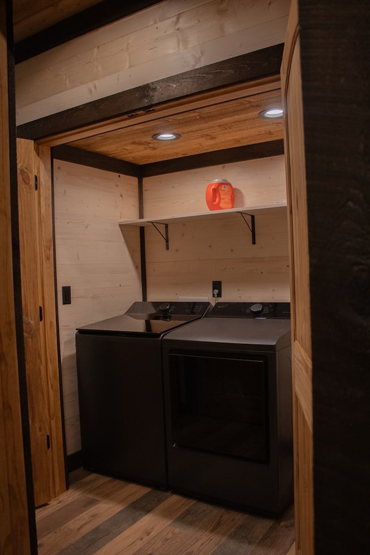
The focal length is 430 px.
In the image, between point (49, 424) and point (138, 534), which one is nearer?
point (138, 534)

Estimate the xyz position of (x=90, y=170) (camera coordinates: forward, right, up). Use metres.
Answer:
(2.94, -0.65, 0.74)

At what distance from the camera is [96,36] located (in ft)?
6.59

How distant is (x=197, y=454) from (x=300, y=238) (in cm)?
181

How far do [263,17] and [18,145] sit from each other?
1374mm

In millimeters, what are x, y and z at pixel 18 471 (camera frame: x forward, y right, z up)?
(1128, -443, -515)

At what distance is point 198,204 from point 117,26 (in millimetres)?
1411

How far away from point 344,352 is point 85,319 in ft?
7.99

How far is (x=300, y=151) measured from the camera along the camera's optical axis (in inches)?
29.3

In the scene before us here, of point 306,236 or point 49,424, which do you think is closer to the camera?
point 306,236

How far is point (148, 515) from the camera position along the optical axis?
7.18 feet

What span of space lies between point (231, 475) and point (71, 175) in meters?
2.04

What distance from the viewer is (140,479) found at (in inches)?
98.5

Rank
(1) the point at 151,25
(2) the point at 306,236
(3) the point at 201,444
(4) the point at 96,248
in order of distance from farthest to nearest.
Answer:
(4) the point at 96,248 → (3) the point at 201,444 → (1) the point at 151,25 → (2) the point at 306,236

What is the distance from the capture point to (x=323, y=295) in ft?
1.99

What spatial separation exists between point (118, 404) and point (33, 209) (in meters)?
1.22

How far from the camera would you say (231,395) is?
2.25 meters

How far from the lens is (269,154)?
9.30 feet

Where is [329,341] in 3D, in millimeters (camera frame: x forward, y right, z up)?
(606, 207, -91)

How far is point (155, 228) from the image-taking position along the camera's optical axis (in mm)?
3328

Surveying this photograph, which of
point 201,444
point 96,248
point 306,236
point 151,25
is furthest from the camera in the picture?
point 96,248

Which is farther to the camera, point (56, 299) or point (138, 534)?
point (56, 299)

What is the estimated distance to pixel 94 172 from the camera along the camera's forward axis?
297 centimetres
